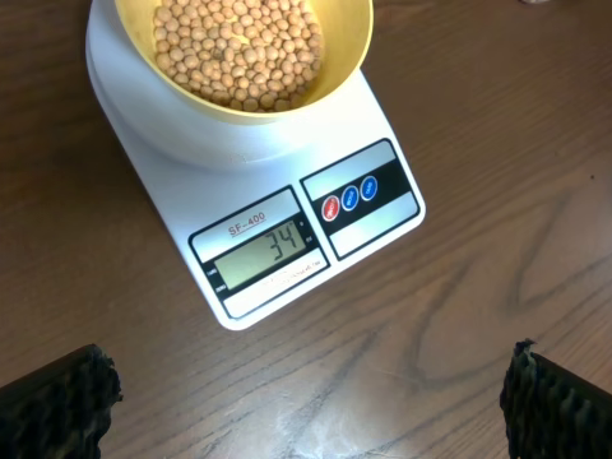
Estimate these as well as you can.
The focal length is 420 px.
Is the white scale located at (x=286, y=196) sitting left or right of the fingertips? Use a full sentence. In this image, the white scale located at (x=286, y=196) sits on the gripper's left.
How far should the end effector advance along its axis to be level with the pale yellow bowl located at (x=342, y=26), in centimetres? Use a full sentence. Ignoring sideways offset, the pale yellow bowl located at (x=342, y=26) is ahead of the fingertips along the approach axis by 17.5 centimetres.
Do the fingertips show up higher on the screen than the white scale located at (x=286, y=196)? No.
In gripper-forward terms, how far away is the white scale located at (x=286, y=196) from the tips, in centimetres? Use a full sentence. The axial distance from the jaws to the white scale located at (x=286, y=196) is 15.7 centimetres.
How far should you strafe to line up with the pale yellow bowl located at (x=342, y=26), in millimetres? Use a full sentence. Seen from the wrist camera, the pale yellow bowl located at (x=342, y=26) is offset from the fingertips by 16 millimetres right.
